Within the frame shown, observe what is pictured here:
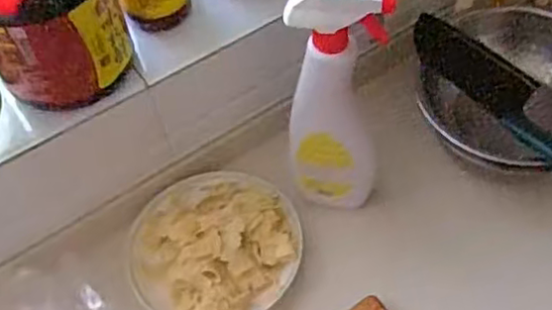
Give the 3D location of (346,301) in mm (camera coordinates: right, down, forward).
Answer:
(80, 165, 748)

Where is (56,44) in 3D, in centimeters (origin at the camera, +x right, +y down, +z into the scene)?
(-18.0, -9.2, 57.1)

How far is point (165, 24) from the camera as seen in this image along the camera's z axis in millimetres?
707

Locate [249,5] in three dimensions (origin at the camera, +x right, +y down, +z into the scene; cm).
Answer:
(-2.9, -16.5, 73.8)

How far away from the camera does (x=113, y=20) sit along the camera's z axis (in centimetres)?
59.8

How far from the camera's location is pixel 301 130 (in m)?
0.663

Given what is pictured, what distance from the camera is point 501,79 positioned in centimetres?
71.8

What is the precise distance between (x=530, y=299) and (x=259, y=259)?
0.361m

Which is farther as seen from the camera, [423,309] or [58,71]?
[423,309]

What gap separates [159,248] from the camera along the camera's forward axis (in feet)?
2.376

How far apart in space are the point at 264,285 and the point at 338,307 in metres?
0.103

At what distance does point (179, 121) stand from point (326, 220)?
19.3cm

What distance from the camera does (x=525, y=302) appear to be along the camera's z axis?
0.809 metres

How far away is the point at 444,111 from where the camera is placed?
29.30 inches

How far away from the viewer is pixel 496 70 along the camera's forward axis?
0.726 meters

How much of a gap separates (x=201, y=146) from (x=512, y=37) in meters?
0.381

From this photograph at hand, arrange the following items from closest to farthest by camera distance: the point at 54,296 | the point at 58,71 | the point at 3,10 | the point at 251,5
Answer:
the point at 3,10, the point at 58,71, the point at 54,296, the point at 251,5

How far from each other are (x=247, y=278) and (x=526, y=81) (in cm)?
36.9

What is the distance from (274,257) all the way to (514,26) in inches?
15.18

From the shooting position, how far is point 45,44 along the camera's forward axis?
567 mm

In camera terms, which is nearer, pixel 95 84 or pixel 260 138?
pixel 95 84

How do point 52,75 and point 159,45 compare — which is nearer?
point 52,75

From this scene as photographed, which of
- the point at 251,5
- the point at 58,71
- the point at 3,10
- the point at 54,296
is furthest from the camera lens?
the point at 251,5
